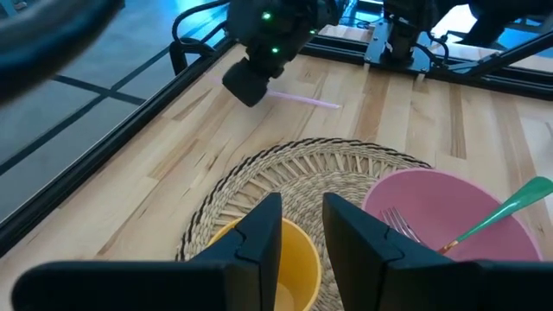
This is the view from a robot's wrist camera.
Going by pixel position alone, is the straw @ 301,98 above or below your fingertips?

Above.

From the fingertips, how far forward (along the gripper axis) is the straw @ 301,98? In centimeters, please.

About 43 centimeters.

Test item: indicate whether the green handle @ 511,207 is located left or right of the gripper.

Right.

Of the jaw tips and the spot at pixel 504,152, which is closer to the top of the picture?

The spot at pixel 504,152.

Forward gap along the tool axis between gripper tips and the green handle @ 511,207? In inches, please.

About 5 inches.

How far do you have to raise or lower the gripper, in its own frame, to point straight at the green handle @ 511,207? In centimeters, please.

Down by 8 centimeters.

